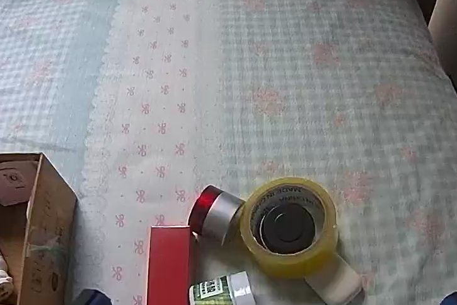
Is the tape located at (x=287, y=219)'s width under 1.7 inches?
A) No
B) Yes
A
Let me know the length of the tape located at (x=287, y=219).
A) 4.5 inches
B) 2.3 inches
A
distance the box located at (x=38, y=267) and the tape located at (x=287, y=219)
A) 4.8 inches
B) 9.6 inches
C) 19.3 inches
B
